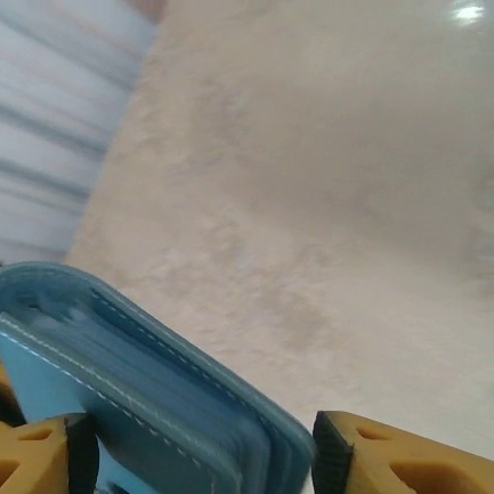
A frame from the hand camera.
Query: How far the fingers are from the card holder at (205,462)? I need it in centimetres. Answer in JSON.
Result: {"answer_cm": 2.0}
